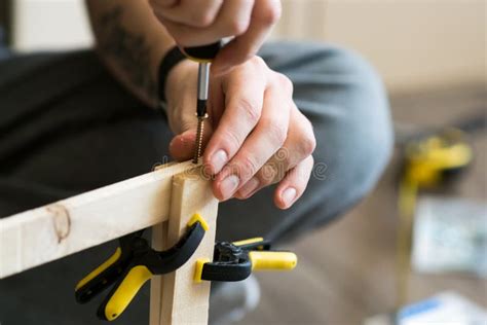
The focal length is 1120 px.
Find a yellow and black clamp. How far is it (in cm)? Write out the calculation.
Location: (136, 268)
Edges: (79, 302), (207, 225)
Apparent size = √((207 − 79)² + (302 − 225)²) = 149 px
Physical size ≈ 10.5 cm
Depth = focal length × physical size / apparent size = 1120 × 10.5 / 149 = 78.9 cm
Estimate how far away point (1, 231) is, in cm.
69.2
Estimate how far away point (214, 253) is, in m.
0.820
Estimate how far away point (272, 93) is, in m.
0.870
